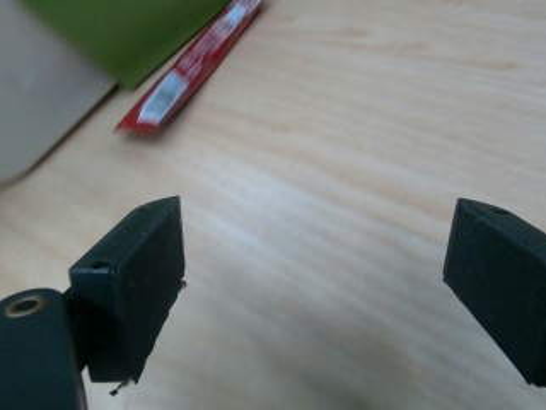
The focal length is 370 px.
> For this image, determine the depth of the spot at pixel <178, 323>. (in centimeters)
Along the camera's viewing axis, the spot at pixel <178, 323> is 13.2 centimeters out.
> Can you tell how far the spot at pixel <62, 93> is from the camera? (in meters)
Looking through the camera, the spot at pixel <62, 93> is about 0.181 meters away.
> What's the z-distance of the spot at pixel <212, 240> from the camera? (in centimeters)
Looking through the camera, the spot at pixel <212, 240> is about 15.0 centimeters away.
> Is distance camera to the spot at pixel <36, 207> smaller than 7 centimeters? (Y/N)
N
